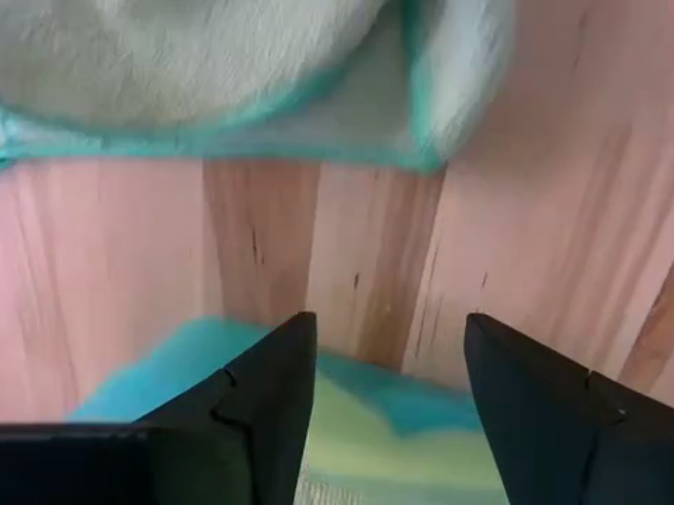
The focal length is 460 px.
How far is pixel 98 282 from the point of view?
200 mm

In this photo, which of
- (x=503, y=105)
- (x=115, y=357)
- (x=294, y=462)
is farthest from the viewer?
(x=115, y=357)

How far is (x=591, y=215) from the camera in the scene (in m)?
0.16

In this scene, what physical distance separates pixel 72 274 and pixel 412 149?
15.4 centimetres

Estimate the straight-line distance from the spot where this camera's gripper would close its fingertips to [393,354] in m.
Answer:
0.09

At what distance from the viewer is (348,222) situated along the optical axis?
0.17 metres

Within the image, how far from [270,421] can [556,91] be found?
136mm

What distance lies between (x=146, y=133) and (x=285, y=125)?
0.05 meters

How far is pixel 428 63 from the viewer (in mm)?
146

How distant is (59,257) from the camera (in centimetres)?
19.8

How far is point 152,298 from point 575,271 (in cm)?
17.3

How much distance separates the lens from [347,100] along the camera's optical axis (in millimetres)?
155

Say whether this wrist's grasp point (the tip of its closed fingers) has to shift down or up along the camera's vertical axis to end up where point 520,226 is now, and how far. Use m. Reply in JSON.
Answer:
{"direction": "up", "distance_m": 0.030}

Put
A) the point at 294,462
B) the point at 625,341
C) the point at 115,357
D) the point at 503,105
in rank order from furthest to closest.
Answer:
1. the point at 115,357
2. the point at 625,341
3. the point at 503,105
4. the point at 294,462

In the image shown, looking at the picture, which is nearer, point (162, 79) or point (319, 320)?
point (162, 79)

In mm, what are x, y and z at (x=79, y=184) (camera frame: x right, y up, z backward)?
(-101, 27, -183)

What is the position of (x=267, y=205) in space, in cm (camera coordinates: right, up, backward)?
(-2.6, 1.8, -17.5)

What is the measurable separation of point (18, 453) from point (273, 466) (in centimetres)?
4.1

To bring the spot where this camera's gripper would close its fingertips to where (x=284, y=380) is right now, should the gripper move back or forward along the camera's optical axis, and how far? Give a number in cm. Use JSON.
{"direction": "back", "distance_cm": 3.6}

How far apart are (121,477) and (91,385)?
0.725 feet

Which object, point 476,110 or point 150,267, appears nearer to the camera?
point 476,110

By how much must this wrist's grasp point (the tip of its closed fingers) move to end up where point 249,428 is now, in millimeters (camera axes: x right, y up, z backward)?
(-26, -2, 51)

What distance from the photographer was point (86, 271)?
19.9cm

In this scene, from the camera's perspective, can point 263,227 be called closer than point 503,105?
No

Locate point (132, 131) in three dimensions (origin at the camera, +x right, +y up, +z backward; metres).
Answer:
(-0.074, 0.044, -0.169)

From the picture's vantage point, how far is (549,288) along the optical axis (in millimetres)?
171

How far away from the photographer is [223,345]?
0.653 feet
